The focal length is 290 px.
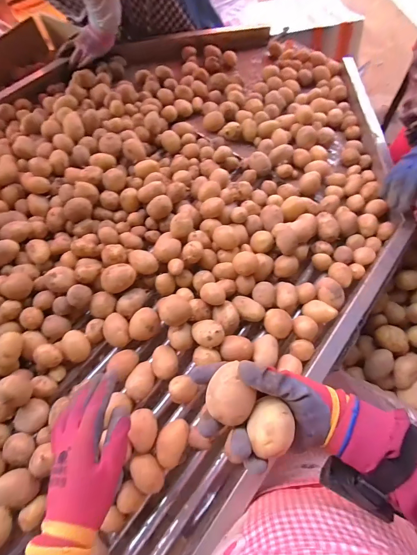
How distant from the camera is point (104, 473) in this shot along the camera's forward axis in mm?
294

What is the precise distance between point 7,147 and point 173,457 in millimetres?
749

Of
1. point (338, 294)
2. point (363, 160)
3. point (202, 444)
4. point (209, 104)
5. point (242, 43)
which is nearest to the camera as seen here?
point (202, 444)

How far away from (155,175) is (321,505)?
0.603 m

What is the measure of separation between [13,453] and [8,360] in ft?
0.438

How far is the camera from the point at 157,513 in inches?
16.62

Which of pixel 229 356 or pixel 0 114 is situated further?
pixel 0 114

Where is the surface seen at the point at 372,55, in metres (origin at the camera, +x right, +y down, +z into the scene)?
(1.011, -1.371, 1.806)

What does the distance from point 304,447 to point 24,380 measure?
41.8 centimetres

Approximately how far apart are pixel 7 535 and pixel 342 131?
101.5cm

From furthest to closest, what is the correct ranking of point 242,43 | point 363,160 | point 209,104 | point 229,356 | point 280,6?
point 280,6 → point 242,43 → point 209,104 → point 363,160 → point 229,356

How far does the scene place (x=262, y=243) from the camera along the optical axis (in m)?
0.560

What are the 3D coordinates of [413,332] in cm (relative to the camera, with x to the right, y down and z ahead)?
(41.5, 11.2, 59.4)

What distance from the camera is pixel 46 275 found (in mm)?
511

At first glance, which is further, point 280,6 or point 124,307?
point 280,6

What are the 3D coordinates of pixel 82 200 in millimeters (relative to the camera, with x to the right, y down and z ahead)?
(-251, -153, 583)

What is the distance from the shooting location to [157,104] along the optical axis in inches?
29.85

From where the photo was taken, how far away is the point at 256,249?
0.567 m

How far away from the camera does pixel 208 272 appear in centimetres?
54.8

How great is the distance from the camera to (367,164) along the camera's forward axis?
667mm

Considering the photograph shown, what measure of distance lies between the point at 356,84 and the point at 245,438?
0.878m

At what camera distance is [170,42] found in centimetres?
87.5

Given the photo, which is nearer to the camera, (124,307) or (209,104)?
(124,307)
